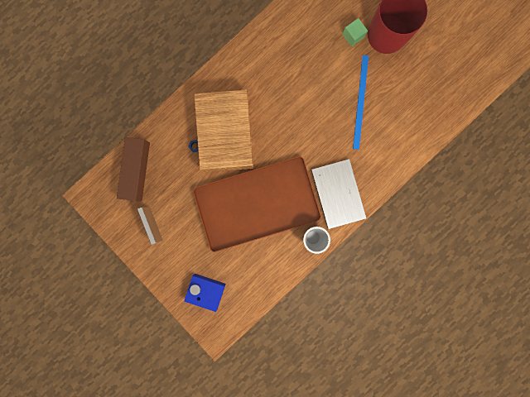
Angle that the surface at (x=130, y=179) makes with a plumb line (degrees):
90
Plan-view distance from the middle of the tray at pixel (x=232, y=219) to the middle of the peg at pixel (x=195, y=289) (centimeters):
23.4
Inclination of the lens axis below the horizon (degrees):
89
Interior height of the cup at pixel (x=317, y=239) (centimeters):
7.1
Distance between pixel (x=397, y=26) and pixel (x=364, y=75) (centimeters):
13.8
